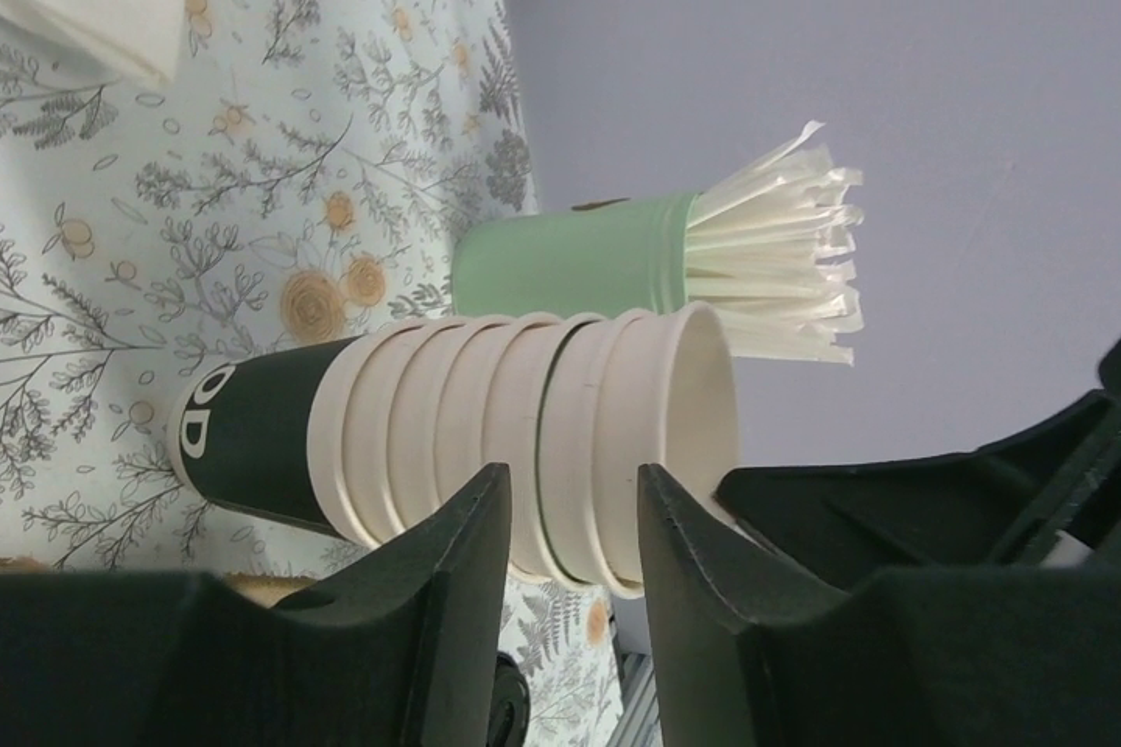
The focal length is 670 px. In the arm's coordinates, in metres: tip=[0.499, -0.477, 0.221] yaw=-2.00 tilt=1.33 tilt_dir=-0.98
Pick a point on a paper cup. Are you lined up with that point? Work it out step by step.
Paper cup: at (565, 450)
Spot straight below the gripper: (65, 456)
Error right in the image ≈ 0.021 m
Error up in the image ≈ 0.003 m
Image right, in the arm's axes = (cos(yaw), sin(yaw)) = (cos(-2.00), sin(-2.00)) = (-0.416, -0.909)
Image up, in the arm's axes = (-sin(yaw), cos(yaw)) = (0.909, -0.416)
Move = error right · image right + error up · image up = 0.021 · (-0.416, -0.909) + 0.003 · (0.909, -0.416) = (-0.006, -0.020) m
Goal = tip + move = (0.499, -0.477) + (-0.006, -0.020) = (0.493, -0.497) m
Distance to move = √((-0.006)² + (-0.020)²) = 0.021 m
Lined up (within 0.02 m)? 0.021 ≥ 0.02, so no
